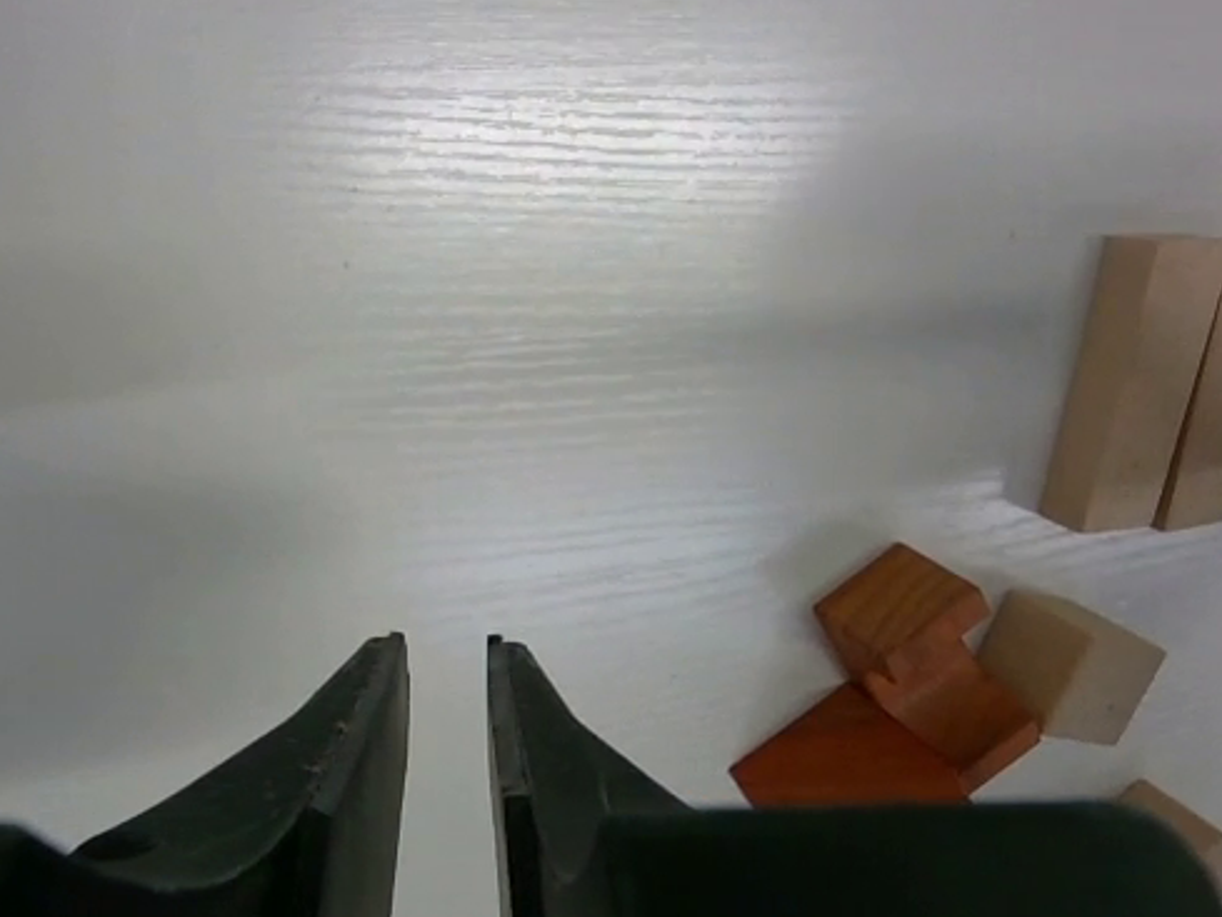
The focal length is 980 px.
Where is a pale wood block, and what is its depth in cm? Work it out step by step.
Pixel: (1158, 291)
Edge pixels: (1098, 527), (1170, 239)
Size in pixels = sqrt((1170 - 1098)^2 + (527 - 239)^2) = 297 px
True size: about 7.3 cm
Depth = focal length * true size / size in pixels = 980 * 7.3 / 297 = 24.1 cm
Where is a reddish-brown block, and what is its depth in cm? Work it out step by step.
Pixel: (903, 615)
Edge pixels: (843, 661), (954, 575)
Size in pixels = sqrt((954 - 843)^2 + (661 - 575)^2) = 140 px
True size: about 3.5 cm
Depth = focal length * true size / size in pixels = 980 * 3.5 / 140 = 24.5 cm
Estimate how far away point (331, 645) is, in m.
0.220
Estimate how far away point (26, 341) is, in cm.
17.9
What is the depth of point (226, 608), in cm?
21.0
